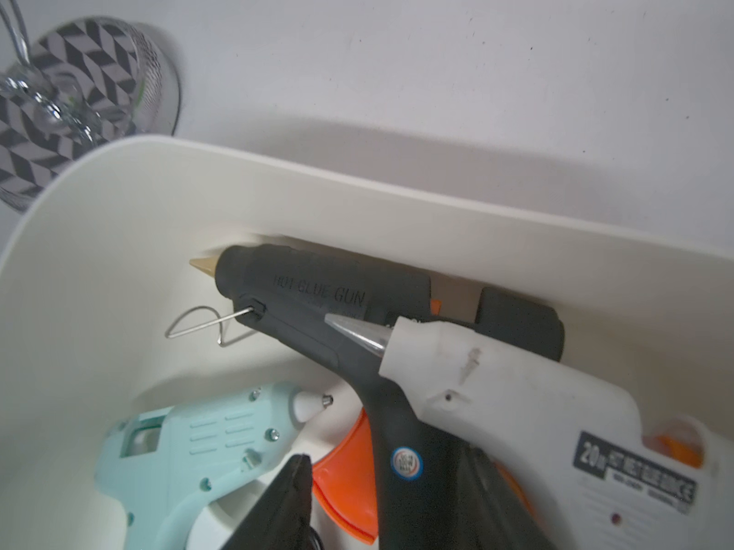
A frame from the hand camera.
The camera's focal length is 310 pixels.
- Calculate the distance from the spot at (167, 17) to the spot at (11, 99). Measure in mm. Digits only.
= 120
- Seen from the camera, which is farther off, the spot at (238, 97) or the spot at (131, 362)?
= spot at (238, 97)
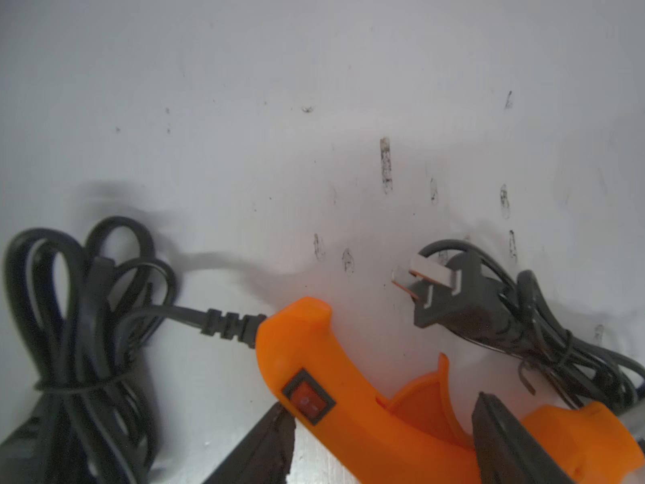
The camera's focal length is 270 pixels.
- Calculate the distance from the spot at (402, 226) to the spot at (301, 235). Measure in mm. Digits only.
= 44
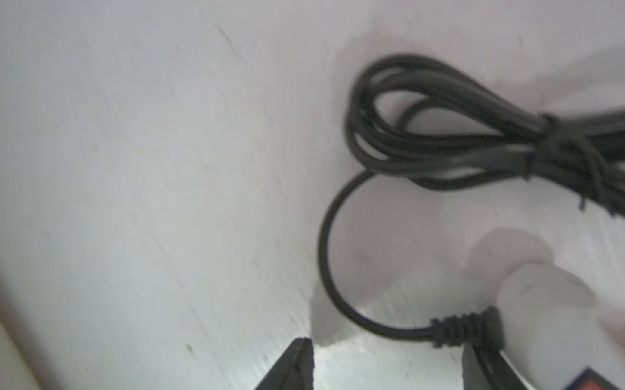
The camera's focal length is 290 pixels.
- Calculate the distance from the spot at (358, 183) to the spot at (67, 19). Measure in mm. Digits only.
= 98
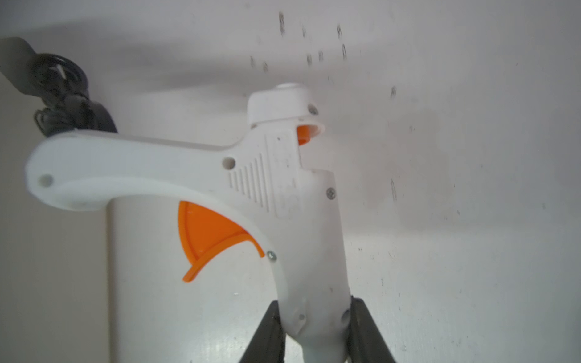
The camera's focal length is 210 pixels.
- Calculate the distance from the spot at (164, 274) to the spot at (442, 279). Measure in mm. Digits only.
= 221
